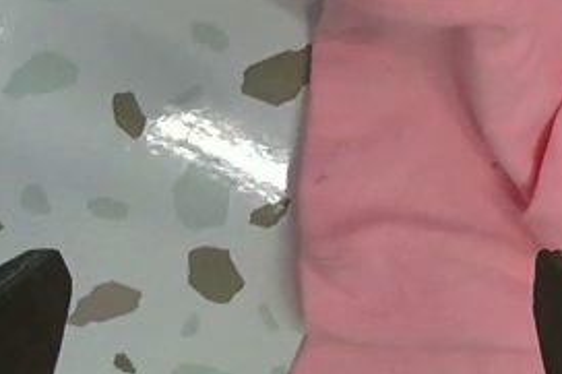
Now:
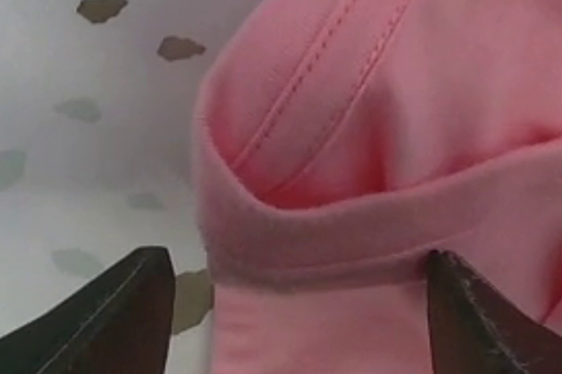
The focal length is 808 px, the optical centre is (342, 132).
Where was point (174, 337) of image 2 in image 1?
[276, 108]
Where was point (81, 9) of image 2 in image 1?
out of view
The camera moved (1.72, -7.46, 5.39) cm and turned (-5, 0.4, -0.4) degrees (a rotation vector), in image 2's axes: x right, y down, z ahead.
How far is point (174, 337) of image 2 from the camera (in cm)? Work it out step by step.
In image 1: (276, 108)
Lens distortion: small
Without the rotation = (276, 108) rotated by (5, -0.4, 0.4) degrees = (270, 37)
Parallax in y = 37 - 337 = -300 px
Pixels from centre = 37 - 132 = -95 px
Depth = (focal length * move down - pixels from centre * move ahead) / parallax = (808 * (-7.46) - (-95) * 5.39) / (-300) = (-6027.68 - (-512.05)) / (-300) = -5515.63 / (-300) = 18.4 cm
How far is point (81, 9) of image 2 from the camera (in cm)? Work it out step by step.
In image 1: out of view, so can't triangulate
Depth ~ 14.9 cm
